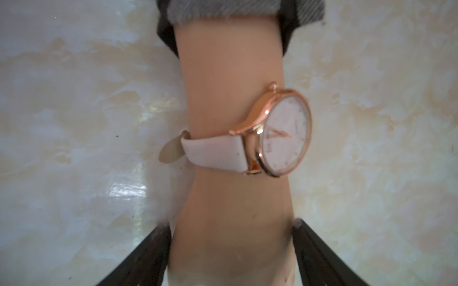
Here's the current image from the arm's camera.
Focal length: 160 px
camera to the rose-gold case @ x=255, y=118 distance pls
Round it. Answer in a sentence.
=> It's roughly 6 centimeters from the lens.
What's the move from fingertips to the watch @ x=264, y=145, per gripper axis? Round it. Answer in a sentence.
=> 1 centimeter to the right, 6 centimeters up and 1 centimeter back to get there.
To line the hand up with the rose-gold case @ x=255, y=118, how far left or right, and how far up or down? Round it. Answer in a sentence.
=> Adjust 1 centimeter to the right and 7 centimeters up.
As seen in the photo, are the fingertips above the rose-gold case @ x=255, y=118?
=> No.
